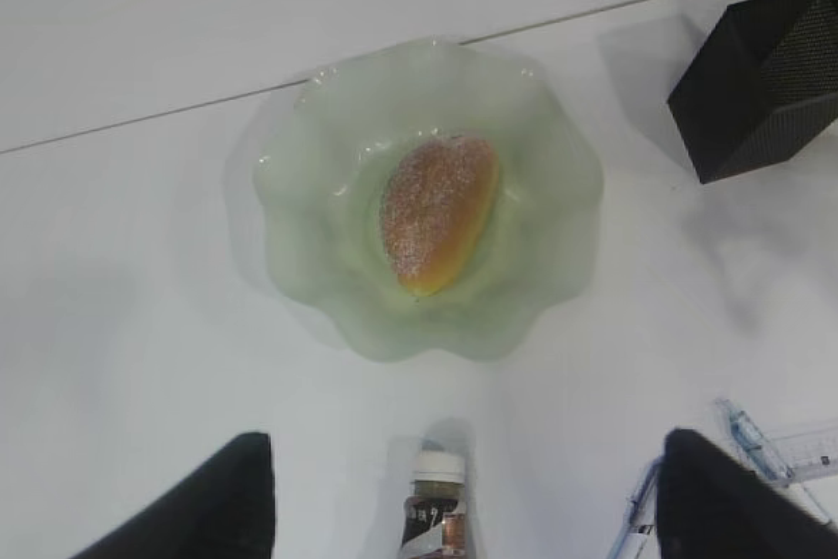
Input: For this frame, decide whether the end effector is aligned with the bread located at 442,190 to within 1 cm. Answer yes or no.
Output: No
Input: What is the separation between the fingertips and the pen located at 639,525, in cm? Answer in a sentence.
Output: Measured at the fingertips, my distance to the pen located at 639,525 is 35.7 cm.
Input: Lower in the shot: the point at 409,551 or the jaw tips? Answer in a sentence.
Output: The point at 409,551 is lower in the shot.
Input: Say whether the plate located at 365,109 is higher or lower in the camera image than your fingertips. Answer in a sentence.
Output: The plate located at 365,109 is higher in the camera image.
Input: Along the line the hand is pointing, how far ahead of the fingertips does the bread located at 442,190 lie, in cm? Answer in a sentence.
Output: Counting only the direction the gripper points, the bread located at 442,190 is ahead of the jaw tips by 31.8 cm.
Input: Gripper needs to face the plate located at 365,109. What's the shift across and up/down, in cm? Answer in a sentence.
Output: Aiming the tool tip at the plate located at 365,109 without moving forward requires 6.5 cm left and 2.0 cm up.
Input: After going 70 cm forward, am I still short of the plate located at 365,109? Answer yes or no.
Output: No
